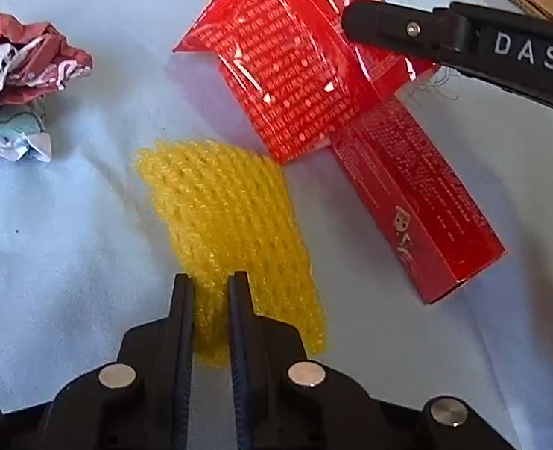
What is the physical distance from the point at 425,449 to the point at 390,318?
10.4 cm

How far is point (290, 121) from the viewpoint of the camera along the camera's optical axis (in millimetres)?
182

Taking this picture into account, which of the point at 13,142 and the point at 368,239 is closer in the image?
the point at 13,142

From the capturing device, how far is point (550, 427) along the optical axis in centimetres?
16.9

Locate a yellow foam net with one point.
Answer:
(216, 204)

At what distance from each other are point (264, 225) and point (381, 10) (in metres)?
0.095

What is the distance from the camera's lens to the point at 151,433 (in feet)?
0.230

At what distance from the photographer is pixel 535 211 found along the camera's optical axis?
24.8 cm

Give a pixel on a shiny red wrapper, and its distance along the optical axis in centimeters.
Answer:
(282, 55), 17.8 centimeters

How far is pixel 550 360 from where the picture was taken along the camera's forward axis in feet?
0.623

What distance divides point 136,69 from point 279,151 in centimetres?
7.7

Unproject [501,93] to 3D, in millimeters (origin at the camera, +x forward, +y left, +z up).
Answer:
(311, -175, 94)

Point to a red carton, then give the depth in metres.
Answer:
(416,219), 0.174 metres

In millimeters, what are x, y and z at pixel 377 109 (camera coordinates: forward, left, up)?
(200, -46, 51)

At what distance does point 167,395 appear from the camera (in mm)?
78

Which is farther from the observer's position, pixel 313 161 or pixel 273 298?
pixel 313 161

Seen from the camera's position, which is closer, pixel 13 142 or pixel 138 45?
pixel 13 142

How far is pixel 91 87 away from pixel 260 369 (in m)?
0.147

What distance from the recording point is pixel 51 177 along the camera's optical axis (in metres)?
0.150

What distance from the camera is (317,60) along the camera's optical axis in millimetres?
178
